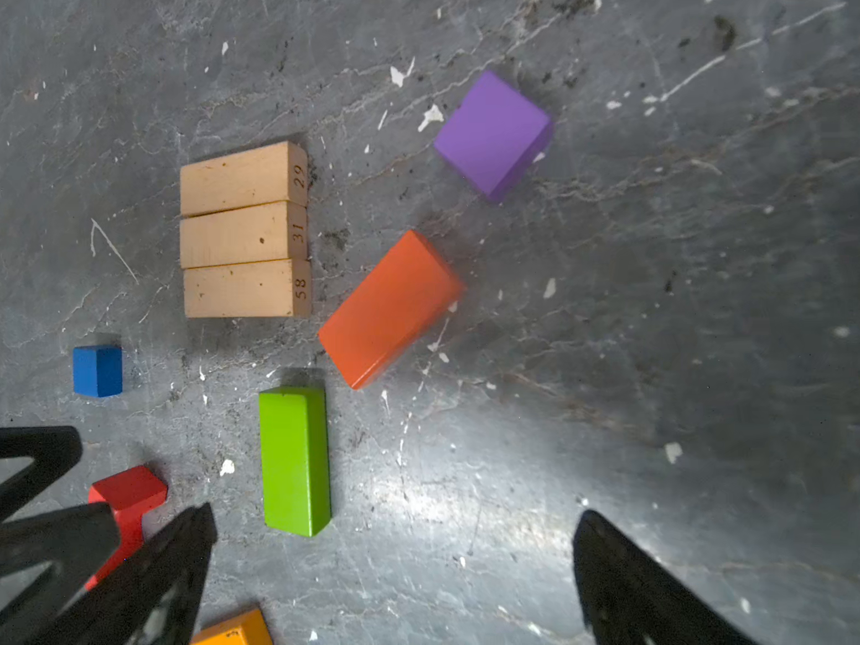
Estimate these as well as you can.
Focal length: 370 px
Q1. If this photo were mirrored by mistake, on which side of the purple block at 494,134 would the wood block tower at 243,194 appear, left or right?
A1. right

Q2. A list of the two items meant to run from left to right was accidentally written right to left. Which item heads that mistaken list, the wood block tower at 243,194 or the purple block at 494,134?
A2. the purple block

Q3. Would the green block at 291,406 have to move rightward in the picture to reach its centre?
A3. yes

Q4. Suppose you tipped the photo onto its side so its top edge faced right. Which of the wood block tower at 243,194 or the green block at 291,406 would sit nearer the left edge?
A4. the green block

